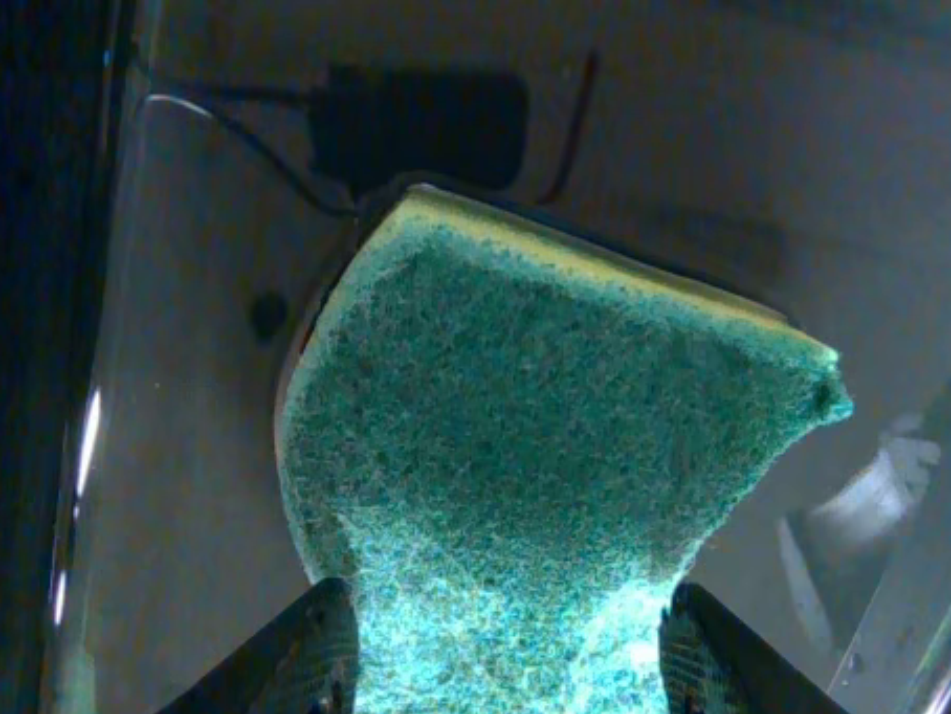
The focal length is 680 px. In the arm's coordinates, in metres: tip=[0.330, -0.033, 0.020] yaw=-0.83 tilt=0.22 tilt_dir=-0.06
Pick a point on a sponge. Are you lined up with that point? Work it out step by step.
Sponge: at (547, 461)
Spot straight below the gripper: (502, 616)
Offset right in the image ≈ 0.005 m
Offset up in the image ≈ 0.024 m
Image right, in the arm's axes = (cos(yaw), sin(yaw)) = (cos(-0.83), sin(-0.83)) = (0.675, -0.738)
Image up, in the arm's axes = (-sin(yaw), cos(yaw)) = (0.738, 0.675)
Move = offset right × image right + offset up × image up = 0.005 × (0.675, -0.738) + 0.024 × (0.738, 0.675) = (0.021, 0.013) m
Goal = tip + move = (0.330, -0.033) + (0.021, 0.013) = (0.351, -0.020) m
Distance to move = √(0.021² + 0.013²) = 0.025 m
Lined up (within 0.02 m)? 0.025 ≥ 0.02, so no
